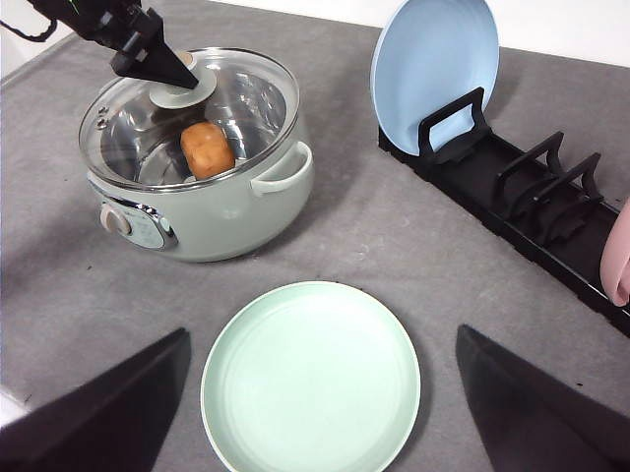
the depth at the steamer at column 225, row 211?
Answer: Close to 17.5 in.
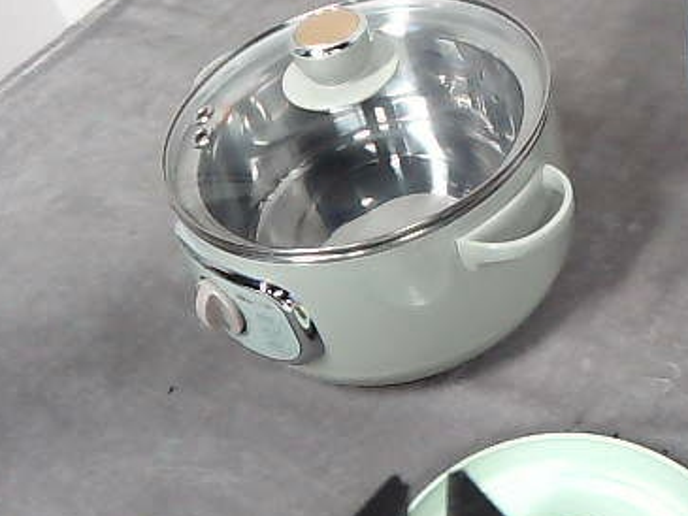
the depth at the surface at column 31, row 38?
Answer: Close to 65.9 in.
